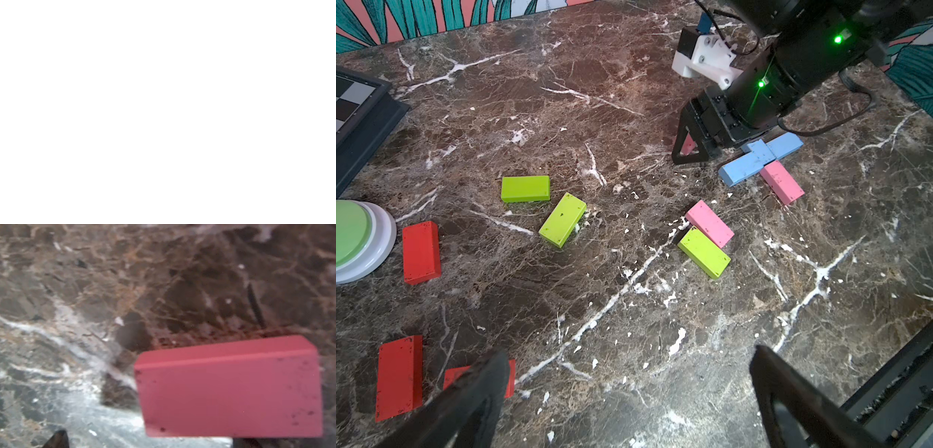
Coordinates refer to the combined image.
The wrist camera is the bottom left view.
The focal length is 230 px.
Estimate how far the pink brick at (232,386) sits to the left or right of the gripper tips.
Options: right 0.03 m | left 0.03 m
right 0.03 m
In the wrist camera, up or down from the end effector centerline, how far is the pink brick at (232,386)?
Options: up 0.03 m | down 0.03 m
up 0.03 m
